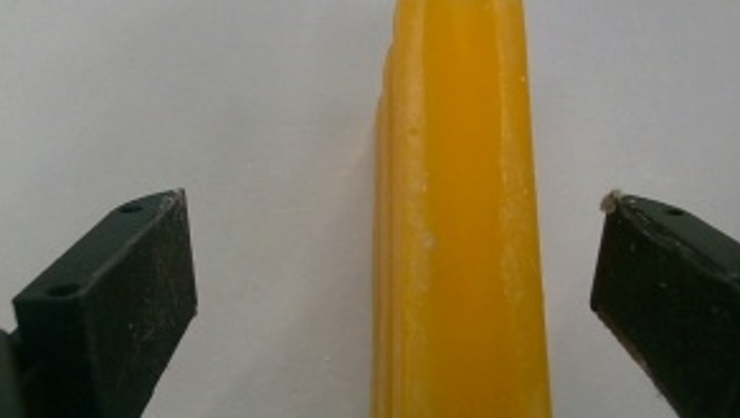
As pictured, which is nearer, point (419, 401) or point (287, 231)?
point (419, 401)

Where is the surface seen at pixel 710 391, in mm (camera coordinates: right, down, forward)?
(48, 26, 77)

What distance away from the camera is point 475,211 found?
11.2cm

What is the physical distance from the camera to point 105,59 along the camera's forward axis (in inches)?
7.61

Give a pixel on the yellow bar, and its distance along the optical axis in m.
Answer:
(462,239), 0.110 m

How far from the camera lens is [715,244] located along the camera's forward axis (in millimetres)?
84

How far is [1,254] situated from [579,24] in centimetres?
21.4

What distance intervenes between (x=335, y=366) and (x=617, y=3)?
168 mm

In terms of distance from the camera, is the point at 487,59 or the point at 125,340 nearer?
the point at 125,340

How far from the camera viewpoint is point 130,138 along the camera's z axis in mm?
185

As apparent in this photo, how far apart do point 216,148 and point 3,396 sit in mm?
133

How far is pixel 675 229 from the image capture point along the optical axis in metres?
0.089

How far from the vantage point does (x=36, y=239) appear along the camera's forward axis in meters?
0.173

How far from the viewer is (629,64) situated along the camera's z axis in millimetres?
204

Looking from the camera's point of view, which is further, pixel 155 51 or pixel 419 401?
pixel 155 51

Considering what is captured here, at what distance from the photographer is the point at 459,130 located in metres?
0.118

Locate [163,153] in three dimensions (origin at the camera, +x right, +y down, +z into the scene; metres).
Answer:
(-0.069, -0.019, 0.184)

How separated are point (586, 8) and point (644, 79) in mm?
34
